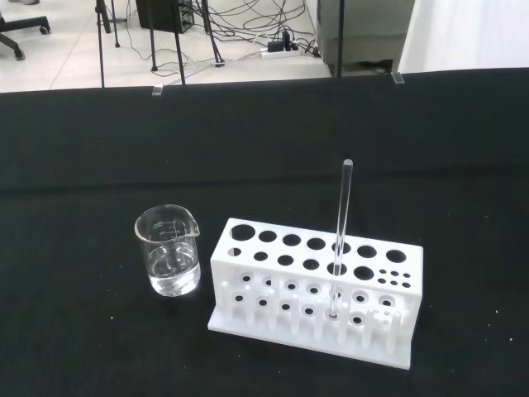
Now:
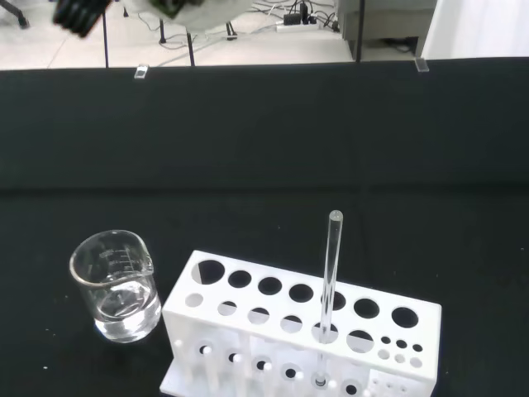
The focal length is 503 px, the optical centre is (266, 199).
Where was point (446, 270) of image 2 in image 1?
[426, 234]
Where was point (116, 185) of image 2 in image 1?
[150, 181]
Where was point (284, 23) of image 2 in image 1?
[268, 50]
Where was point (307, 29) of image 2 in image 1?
[289, 55]
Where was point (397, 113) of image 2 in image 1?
[380, 117]
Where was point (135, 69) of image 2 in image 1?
[152, 87]
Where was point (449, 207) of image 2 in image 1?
[426, 187]
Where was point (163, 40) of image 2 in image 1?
[154, 68]
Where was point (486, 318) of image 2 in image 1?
[459, 267]
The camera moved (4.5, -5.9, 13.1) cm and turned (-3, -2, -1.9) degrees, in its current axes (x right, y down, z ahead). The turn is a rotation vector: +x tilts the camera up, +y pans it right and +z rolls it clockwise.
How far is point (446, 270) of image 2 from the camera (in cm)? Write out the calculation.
In image 1: (426, 234)
Lens distortion: small
Without the rotation = (426, 234) rotated by (3, 2, 1.9) degrees = (444, 213)
Disparity in y = 213 − 270 = -57 px
Pixels from centre = 213 − 199 = 14 px
Depth = (focal length × move down − pixels from centre × move ahead) / disparity = (503 × (-5.9) − 14 × 13.1) / (-57) = (-2967.7 − 183.4) / (-57) = -3151.1 / (-57) = 55.3 cm
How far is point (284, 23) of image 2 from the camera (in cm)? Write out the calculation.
In image 1: (268, 50)
Lens distortion: small
Without the rotation = (268, 50) rotated by (3, 2, 1.9) degrees = (291, 21)
Disparity in x = 291 − 284 = 7 px, too small to triangulate
Depth ≈ 272.7 cm
